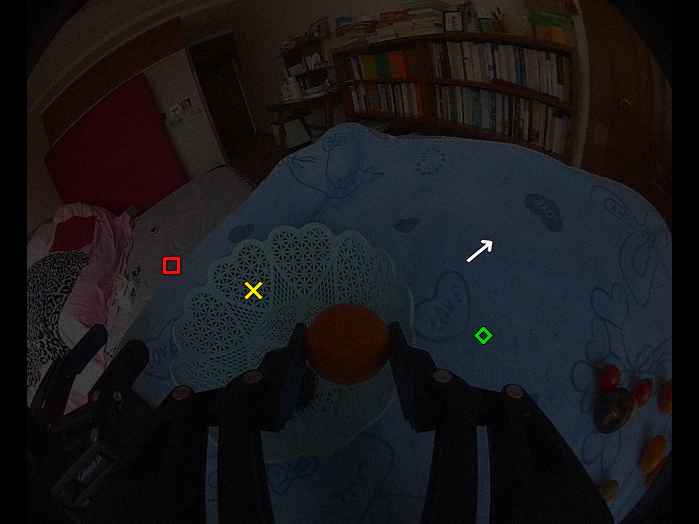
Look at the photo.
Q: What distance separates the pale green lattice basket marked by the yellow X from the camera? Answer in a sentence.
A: The pale green lattice basket marked by the yellow X lies at roughly 255 mm from the camera.
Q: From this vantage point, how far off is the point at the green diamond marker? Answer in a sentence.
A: The point at the green diamond marker appears at a camera distance of 192 mm.
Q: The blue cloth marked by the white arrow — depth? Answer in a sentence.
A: The blue cloth marked by the white arrow appears at a camera distance of 255 mm.
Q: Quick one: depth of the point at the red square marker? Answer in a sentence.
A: From the lens, the point at the red square marker is about 993 mm away.
